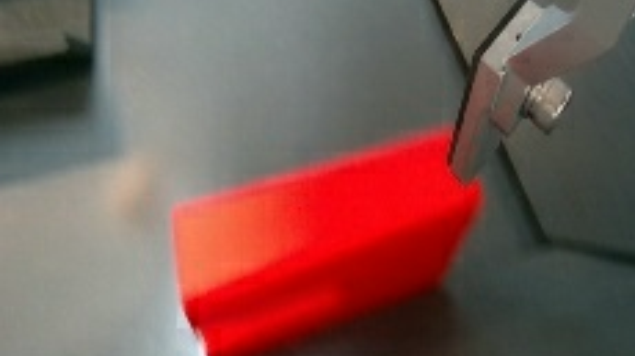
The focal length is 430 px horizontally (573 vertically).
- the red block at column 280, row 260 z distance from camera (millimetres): 132
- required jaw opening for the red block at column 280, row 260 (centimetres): 5.8
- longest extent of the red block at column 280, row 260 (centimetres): 10.0
